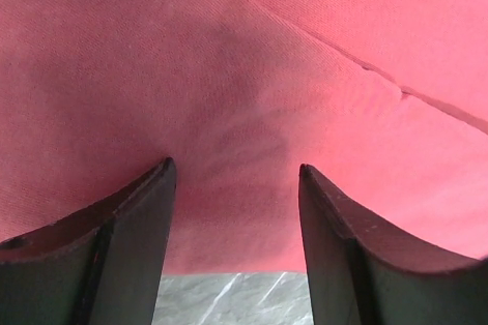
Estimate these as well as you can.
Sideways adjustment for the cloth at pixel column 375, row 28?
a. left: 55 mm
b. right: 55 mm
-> b
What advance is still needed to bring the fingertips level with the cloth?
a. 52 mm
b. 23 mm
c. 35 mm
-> a
